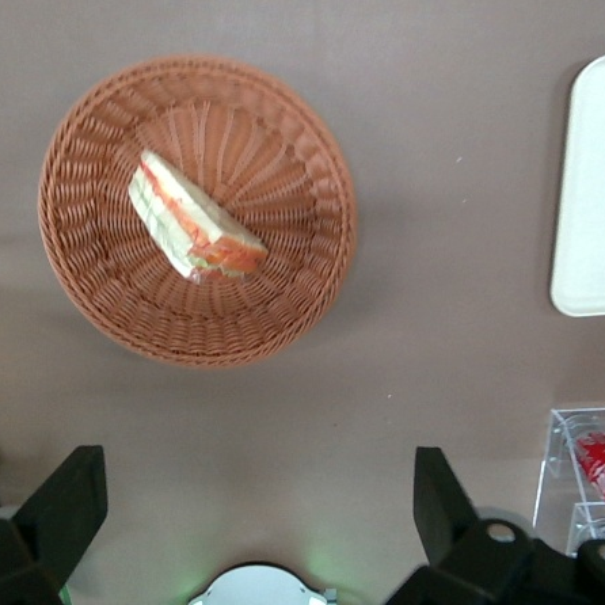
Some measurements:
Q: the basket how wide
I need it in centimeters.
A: About 29.0 centimeters.
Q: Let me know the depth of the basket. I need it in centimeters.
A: About 51.0 centimeters.
